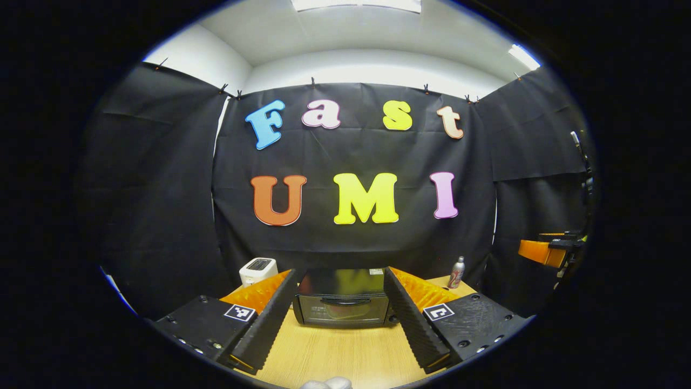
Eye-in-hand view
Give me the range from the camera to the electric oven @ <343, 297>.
Somewhere near 39.0 centimetres.
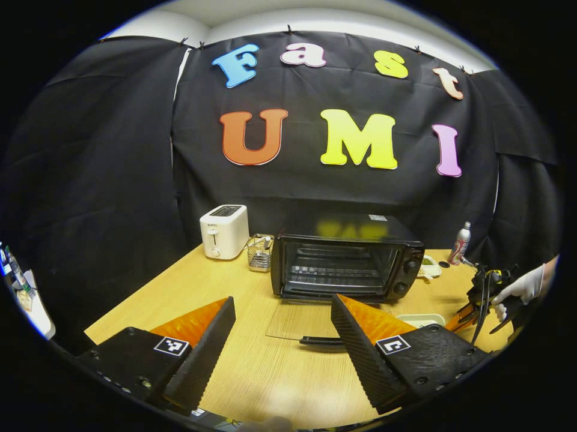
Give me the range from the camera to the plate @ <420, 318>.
Somewhere near 30.6 centimetres.
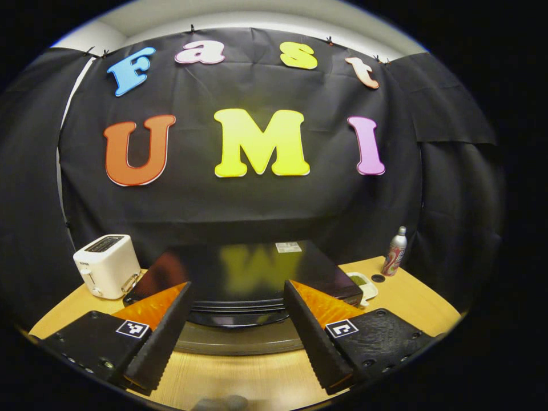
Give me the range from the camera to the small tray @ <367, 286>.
Somewhere near 40.3 centimetres.
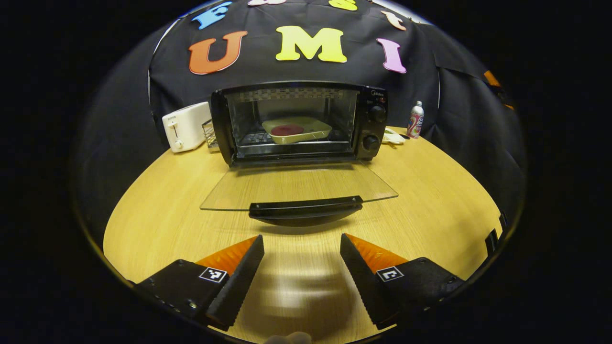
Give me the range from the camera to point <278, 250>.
Somewhere near 16.8 centimetres.
